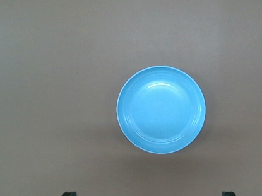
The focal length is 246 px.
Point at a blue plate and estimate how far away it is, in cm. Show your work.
Position in the image: (161, 109)
Edges: (129, 78), (192, 140)
Size in pixels = √((192 - 129)² + (140 - 78)²) = 88 px
Physical size ≈ 19.7 cm
Distance from the camera = focal length · physical size / size in pixels = 246 · 19.7 / 88 = 55.1 cm
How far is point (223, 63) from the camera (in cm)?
55.3
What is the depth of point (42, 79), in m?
0.56
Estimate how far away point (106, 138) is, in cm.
57.5
